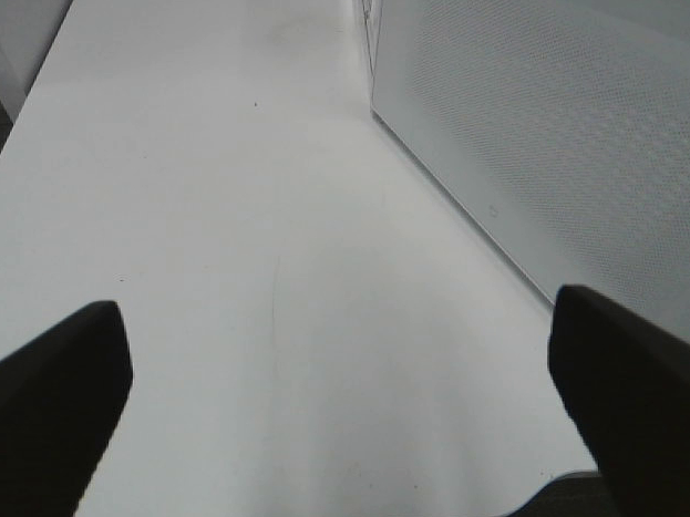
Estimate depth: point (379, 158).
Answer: Maybe 19.9 in.
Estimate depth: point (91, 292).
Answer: Maybe 16.2 in.
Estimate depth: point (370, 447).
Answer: Maybe 13.7 in.
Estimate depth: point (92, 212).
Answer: Maybe 18.0 in.
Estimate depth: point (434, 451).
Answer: Maybe 13.8 in.
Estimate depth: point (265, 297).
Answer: Maybe 16.2 in.
